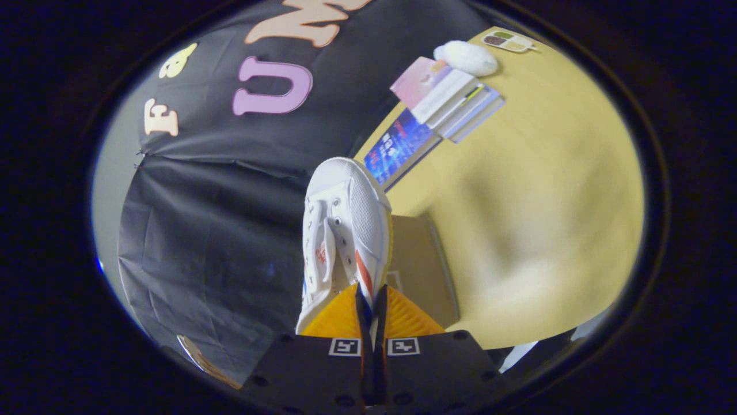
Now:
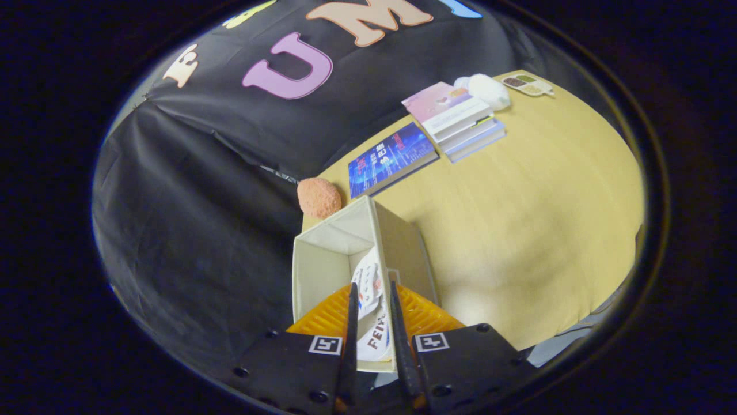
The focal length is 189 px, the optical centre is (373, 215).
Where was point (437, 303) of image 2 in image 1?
[457, 288]
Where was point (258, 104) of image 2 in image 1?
[261, 125]
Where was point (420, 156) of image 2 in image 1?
[421, 143]
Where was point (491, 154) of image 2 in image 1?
[492, 127]
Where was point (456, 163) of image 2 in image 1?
[460, 143]
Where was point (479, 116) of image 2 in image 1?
[467, 90]
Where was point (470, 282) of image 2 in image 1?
[485, 268]
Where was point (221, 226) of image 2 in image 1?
[270, 238]
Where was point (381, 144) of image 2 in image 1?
[386, 134]
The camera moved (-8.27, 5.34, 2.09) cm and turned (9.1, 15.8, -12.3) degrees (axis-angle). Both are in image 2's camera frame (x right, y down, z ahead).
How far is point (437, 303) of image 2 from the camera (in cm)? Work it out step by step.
Same point in image 1: (457, 288)
Lens distortion: too large to triangulate
Depth by eye ~ 29.7 cm
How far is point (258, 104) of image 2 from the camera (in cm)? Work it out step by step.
Same point in image 1: (261, 125)
Lens distortion: too large to triangulate
Depth by eye ~ 50.9 cm
